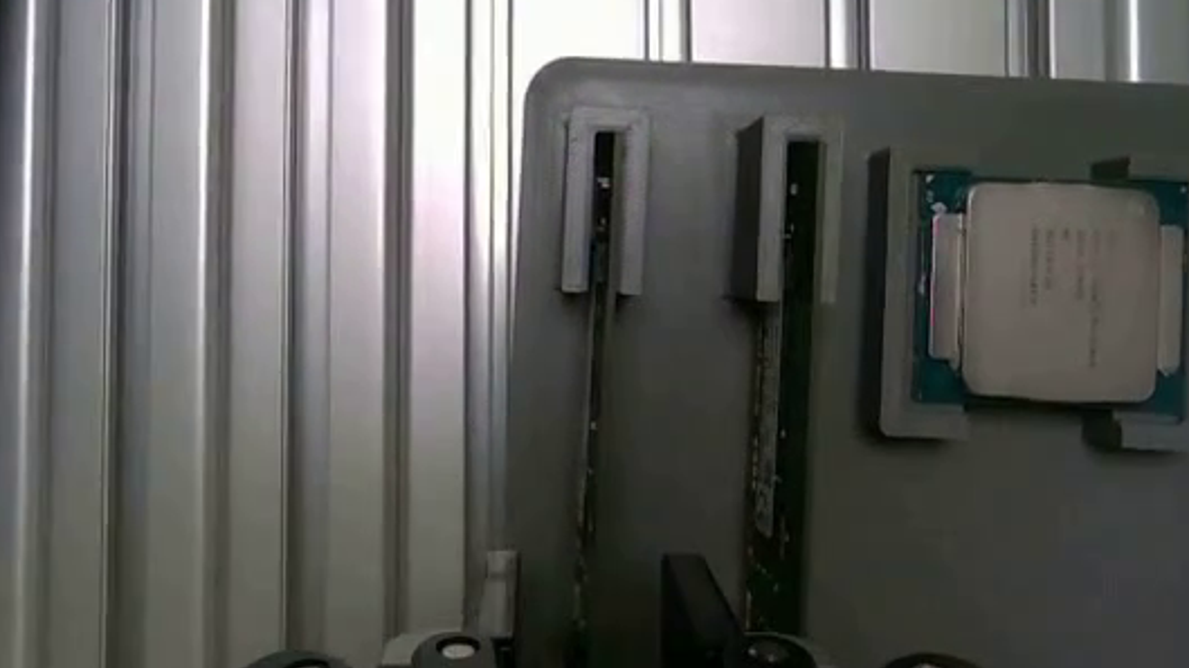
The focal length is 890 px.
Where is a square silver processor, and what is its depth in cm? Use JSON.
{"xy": [1055, 293], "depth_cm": 17.1}
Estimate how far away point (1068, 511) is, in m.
0.182
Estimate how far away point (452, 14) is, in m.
0.196
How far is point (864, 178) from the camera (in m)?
0.185
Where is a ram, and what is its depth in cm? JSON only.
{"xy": [594, 417], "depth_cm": 17.6}
